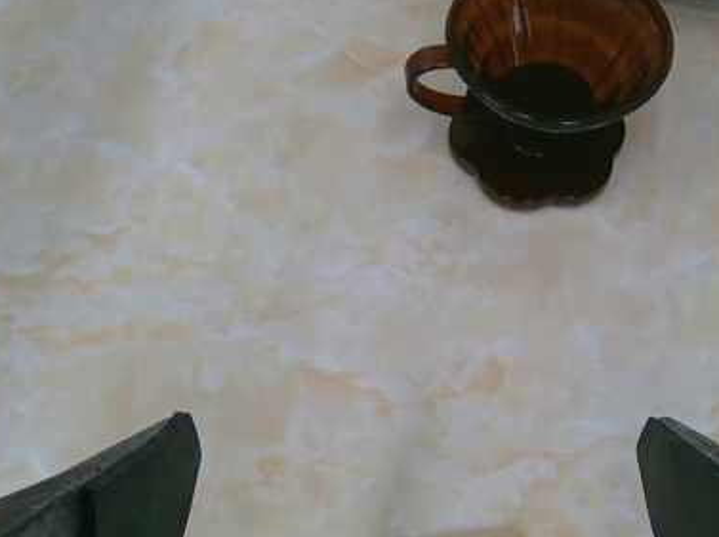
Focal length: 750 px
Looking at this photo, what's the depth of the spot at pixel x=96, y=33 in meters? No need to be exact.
about 0.48 m
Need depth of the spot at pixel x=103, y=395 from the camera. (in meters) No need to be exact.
about 0.37 m
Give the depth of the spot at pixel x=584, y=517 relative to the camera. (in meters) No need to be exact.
about 0.32 m
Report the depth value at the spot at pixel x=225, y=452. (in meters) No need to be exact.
about 0.35 m
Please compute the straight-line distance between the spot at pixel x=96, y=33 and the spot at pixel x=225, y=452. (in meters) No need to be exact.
about 0.28 m
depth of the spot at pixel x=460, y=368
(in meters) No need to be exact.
about 0.36 m
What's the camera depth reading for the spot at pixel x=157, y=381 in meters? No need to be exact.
about 0.37 m
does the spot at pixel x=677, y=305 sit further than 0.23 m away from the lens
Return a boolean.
true
